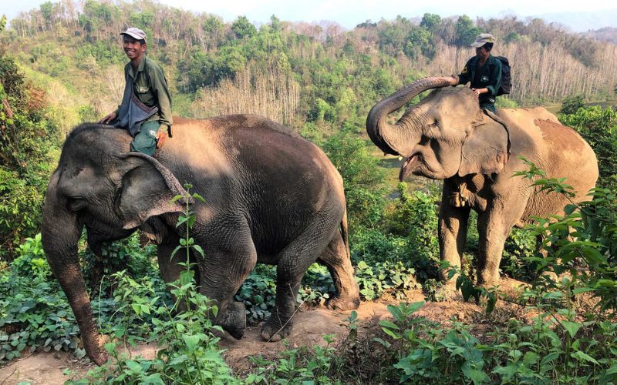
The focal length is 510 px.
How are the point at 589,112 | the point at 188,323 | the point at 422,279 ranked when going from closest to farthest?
the point at 188,323 < the point at 422,279 < the point at 589,112

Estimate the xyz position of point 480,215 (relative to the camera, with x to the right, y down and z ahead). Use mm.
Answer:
(2130, 292, 6305)

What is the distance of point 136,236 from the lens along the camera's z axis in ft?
24.9

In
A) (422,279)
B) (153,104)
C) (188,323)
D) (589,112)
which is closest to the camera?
(188,323)

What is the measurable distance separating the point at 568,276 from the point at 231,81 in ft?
221

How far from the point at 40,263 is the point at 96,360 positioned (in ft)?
7.19

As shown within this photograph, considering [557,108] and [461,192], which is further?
[557,108]

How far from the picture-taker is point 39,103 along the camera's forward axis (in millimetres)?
16672

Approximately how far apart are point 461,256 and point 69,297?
491 centimetres

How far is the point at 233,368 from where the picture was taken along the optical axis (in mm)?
4133

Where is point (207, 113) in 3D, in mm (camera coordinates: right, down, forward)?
(-11865, -9319, 59875)

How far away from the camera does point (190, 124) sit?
462 cm

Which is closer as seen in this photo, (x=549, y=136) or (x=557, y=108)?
(x=549, y=136)

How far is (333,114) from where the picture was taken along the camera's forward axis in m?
68.6

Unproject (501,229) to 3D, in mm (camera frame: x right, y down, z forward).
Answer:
(2336, 452, 6141)

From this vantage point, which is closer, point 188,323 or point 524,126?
point 188,323

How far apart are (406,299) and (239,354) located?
2554 millimetres

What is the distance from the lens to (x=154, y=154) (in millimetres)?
4312

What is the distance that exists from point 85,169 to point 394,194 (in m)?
37.8

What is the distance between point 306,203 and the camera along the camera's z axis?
4.90 metres

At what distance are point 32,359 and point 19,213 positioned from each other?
18.5 feet

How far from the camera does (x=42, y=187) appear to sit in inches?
408

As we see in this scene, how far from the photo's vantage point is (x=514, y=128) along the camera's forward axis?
613 centimetres
